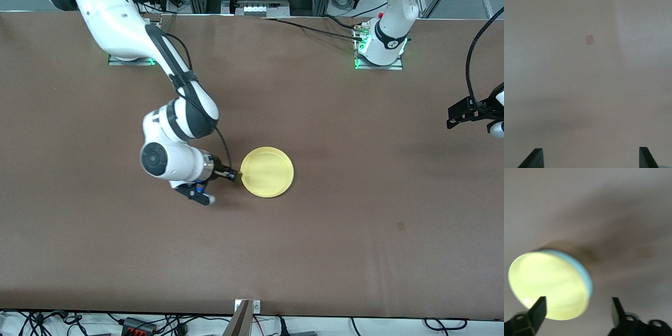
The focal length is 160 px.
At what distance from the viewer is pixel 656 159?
0.574m

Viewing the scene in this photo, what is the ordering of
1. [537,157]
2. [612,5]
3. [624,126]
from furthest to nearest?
[624,126] → [612,5] → [537,157]

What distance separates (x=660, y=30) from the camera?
0.523 meters

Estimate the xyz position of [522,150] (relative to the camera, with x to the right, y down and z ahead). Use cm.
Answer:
(-24.1, 24.6, 60.8)

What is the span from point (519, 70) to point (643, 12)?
0.456m

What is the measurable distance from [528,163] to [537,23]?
51.4 cm

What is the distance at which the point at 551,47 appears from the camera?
0.557m

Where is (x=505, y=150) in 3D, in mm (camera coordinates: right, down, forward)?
(-304, 246, 613)

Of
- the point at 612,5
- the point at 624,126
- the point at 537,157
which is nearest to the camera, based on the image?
the point at 537,157

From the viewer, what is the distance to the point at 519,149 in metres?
0.609

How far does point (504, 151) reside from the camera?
0.614m

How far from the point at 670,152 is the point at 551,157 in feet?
1.456

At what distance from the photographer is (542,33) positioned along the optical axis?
1.816ft

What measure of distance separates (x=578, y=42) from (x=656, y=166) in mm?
487

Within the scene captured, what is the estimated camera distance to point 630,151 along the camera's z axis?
57.8 cm

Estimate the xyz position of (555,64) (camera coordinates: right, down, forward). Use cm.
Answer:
(-10.8, -6.5, 56.2)

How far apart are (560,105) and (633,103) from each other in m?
0.256

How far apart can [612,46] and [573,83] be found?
181mm

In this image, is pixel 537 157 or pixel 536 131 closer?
pixel 537 157

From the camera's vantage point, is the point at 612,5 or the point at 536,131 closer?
the point at 612,5

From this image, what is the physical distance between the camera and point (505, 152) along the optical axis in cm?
61.4

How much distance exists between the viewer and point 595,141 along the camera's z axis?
583 millimetres

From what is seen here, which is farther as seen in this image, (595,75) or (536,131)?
(536,131)
